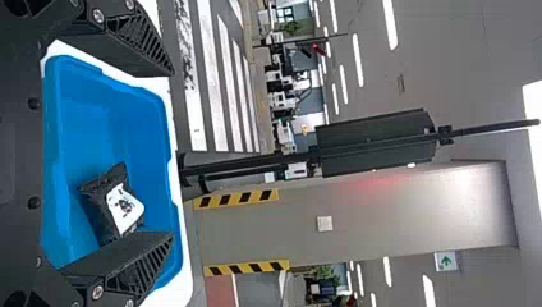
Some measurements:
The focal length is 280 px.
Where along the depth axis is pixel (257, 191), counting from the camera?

2508 mm

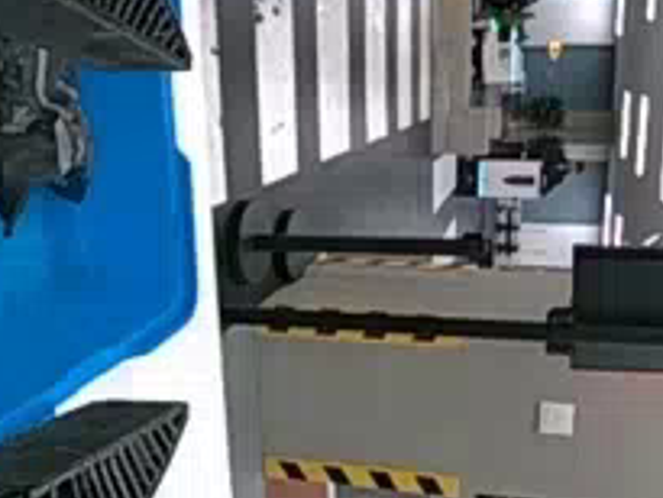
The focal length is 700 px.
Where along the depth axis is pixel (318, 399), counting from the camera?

2782 mm

